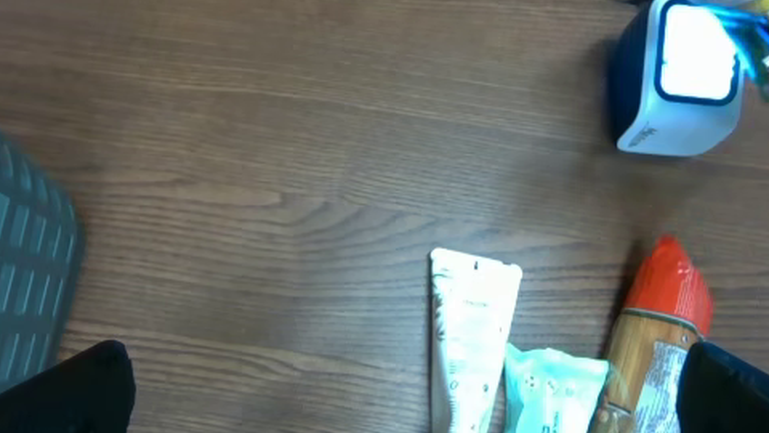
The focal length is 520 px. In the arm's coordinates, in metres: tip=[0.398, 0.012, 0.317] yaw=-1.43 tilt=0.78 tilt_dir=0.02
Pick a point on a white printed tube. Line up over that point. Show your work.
White printed tube: at (476, 283)
Going straight down, the gripper lands at: (343, 360)
Gap right in the picture ≈ 0.103 m
Gap up in the picture ≈ 0.060 m
Picture right, in the arm's axes = (cos(yaw), sin(yaw)) = (cos(-1.43), sin(-1.43)) = (0.140, -0.990)
Picture up, in the arm's axes = (-sin(yaw), cos(yaw)) = (0.990, 0.140)
Move = gap right × picture right + gap up × picture up = 0.103 × (0.140, -0.990) + 0.060 × (0.990, 0.140) = (0.074, -0.094) m
Goal = tip + move = (0.398, 0.012) + (0.074, -0.094) = (0.472, -0.082) m
Distance to move = √(0.074² + (-0.094)²) = 0.120 m
Already lined up (within 0.02 m)? 0.120 ≥ 0.02, so no
